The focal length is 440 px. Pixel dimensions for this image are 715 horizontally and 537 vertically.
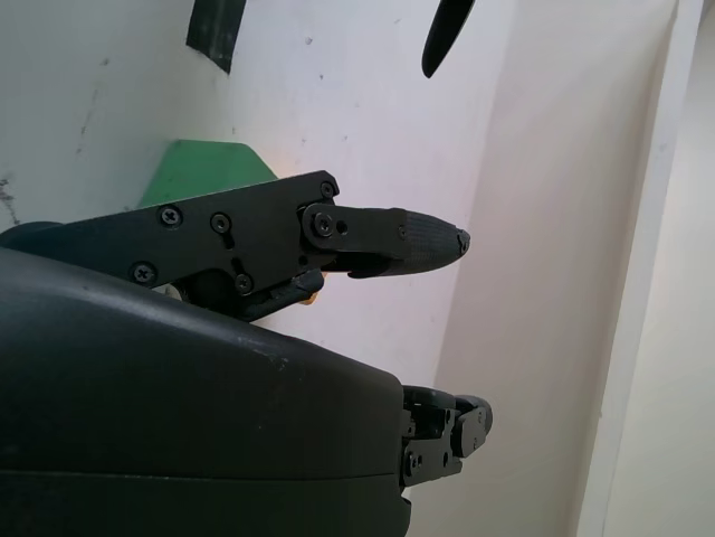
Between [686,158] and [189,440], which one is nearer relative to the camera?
[189,440]

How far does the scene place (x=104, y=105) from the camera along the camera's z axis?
0.564 feet

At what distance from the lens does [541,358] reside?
697mm

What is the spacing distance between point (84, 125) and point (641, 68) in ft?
2.636

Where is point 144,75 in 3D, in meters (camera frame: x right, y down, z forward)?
(-0.094, -0.082, 0.185)

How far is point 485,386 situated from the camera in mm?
719

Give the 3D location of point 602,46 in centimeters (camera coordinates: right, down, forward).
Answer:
(38.6, -36.5, 71.2)

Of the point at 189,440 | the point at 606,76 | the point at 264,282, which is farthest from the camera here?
the point at 606,76

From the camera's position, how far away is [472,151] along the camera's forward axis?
0.682 meters

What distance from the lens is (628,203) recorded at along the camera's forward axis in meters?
0.680

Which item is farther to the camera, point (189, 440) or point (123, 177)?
point (123, 177)

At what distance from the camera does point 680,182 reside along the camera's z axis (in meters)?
0.693

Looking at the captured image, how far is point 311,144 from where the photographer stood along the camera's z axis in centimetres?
30.2

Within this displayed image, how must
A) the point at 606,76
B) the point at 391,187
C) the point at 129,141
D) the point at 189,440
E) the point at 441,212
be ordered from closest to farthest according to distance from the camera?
the point at 189,440, the point at 129,141, the point at 391,187, the point at 441,212, the point at 606,76

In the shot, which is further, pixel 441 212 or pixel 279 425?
pixel 441 212

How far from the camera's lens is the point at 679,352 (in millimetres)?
673

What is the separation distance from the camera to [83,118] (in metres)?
0.166

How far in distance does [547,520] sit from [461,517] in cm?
13.3

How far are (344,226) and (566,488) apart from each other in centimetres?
74.0

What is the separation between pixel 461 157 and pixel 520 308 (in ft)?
0.864

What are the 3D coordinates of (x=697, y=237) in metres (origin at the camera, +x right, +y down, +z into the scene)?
(0.518, -0.050, 0.681)

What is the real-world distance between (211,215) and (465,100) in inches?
23.21

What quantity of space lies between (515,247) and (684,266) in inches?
10.17
